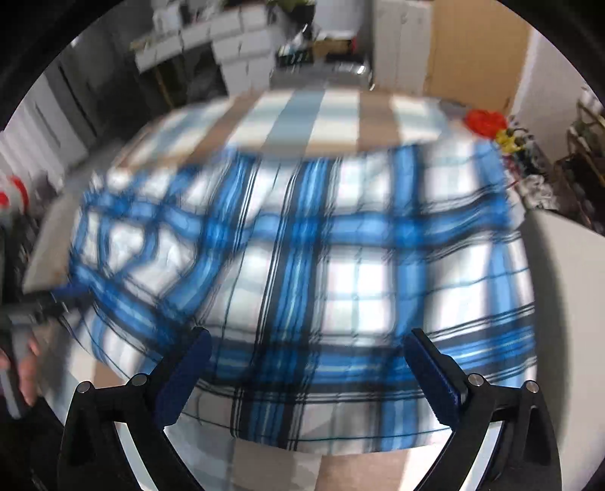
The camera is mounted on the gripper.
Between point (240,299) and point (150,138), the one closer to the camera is point (240,299).
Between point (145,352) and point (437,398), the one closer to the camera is point (437,398).
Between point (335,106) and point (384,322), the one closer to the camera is point (384,322).
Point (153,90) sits 1.053 meters from the camera.
